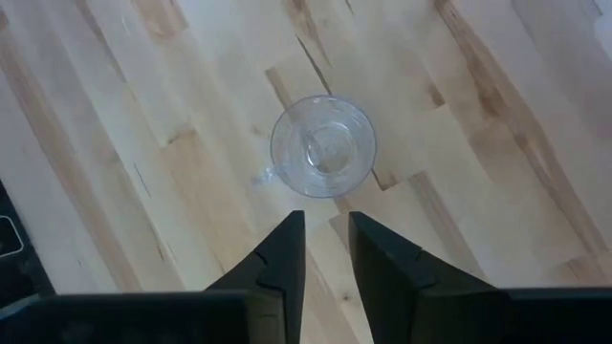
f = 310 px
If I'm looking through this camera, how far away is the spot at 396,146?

28.7 centimeters

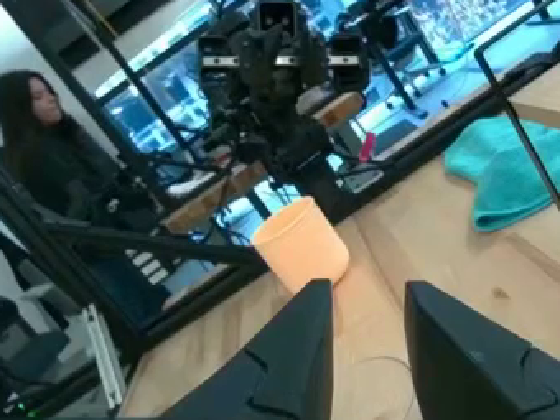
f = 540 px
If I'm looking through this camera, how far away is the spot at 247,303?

72.4 centimeters

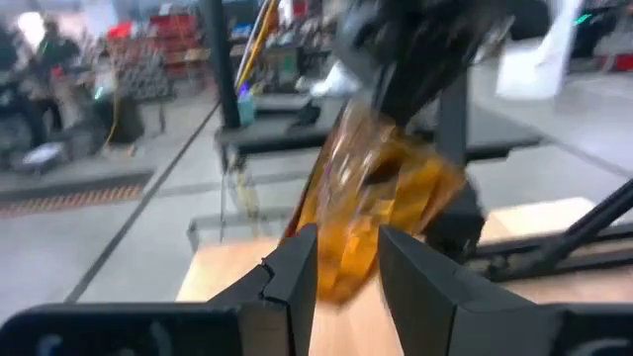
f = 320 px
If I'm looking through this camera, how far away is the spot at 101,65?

382.1 centimeters

